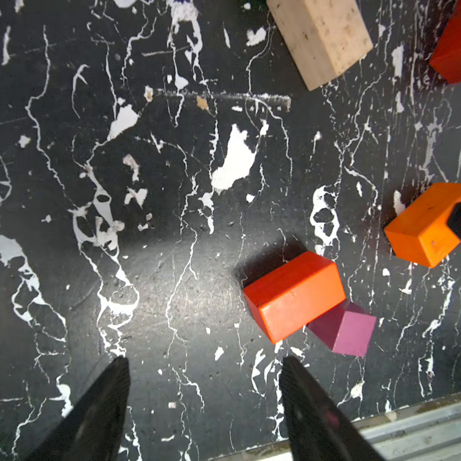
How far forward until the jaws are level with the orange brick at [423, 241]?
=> Something like 95 millimeters.
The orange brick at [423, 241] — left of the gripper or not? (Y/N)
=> N
